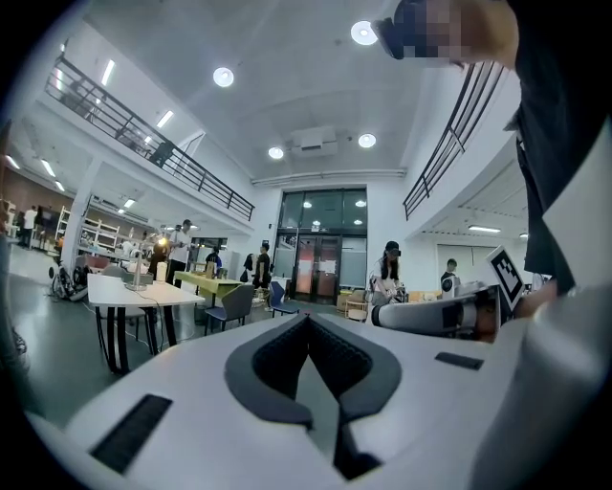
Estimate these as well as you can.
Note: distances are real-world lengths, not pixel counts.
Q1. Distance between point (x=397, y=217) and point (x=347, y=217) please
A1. 168 cm

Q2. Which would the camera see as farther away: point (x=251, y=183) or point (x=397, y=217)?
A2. point (x=251, y=183)

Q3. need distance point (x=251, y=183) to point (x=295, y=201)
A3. 200 cm

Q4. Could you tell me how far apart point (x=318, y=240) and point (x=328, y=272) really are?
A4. 114 cm

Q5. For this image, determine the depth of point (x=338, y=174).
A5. 482 cm

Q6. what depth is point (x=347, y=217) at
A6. 495 cm

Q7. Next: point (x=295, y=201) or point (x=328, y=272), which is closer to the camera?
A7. point (x=328, y=272)

